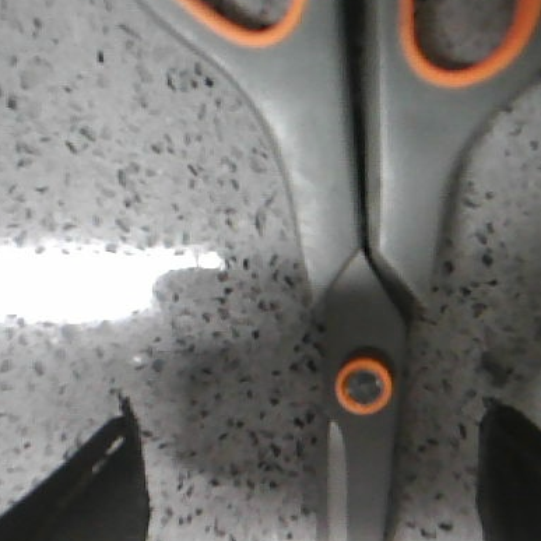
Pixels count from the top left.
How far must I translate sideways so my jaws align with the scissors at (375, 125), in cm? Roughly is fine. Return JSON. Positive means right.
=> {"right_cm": 1}
